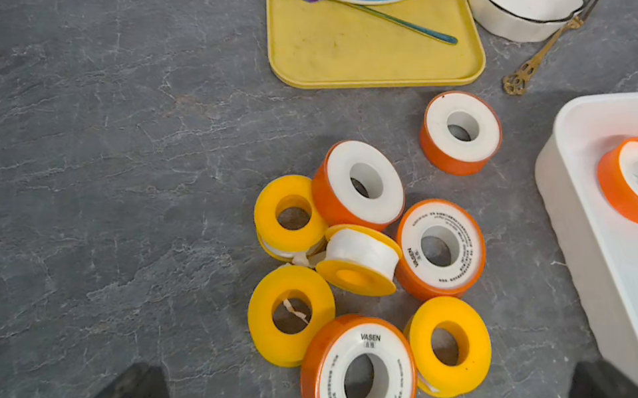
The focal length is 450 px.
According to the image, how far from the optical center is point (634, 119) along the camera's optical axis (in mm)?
373

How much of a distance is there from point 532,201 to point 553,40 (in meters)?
0.20

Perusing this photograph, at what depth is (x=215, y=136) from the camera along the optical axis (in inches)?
15.54

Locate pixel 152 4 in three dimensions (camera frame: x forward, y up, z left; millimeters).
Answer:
(448, 185, 167)

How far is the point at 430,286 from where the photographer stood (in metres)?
0.33

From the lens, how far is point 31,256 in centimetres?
35.1

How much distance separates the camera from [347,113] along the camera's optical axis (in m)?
0.41

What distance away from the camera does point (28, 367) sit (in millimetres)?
324

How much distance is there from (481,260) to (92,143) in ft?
1.06

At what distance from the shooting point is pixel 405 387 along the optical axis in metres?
0.30

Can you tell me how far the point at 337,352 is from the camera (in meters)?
0.29

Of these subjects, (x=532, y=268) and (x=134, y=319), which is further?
(x=532, y=268)

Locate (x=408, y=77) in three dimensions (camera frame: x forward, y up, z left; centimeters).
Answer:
(42.8, 11.5, -9.0)

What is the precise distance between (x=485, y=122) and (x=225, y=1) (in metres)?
0.29

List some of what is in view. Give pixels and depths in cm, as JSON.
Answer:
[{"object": "orange spool", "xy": [359, 385], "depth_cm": 32.6}]

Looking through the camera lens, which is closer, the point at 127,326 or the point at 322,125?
the point at 127,326

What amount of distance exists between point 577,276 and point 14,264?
0.41 metres
